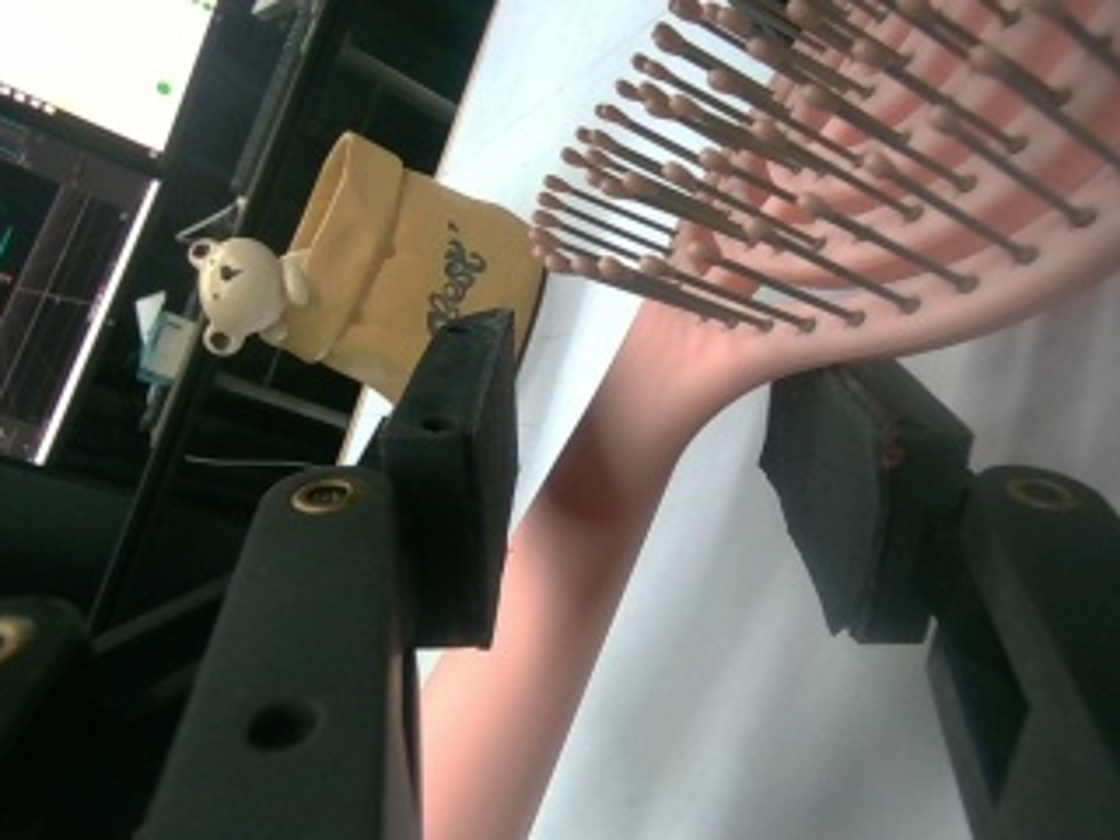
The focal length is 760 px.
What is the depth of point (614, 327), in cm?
22.2
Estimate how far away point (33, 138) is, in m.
1.48
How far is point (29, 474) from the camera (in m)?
1.33
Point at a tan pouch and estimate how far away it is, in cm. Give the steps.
Location: (418, 260)
Edges: (364, 383), (453, 189)
Size in the image = sqrt((453 - 364)**2 + (383 - 189)**2) = 213 px
True size ~ 7.2 cm
Distance = focal length * true size / size in the image = 760 * 7.2 / 213 = 25.7 cm
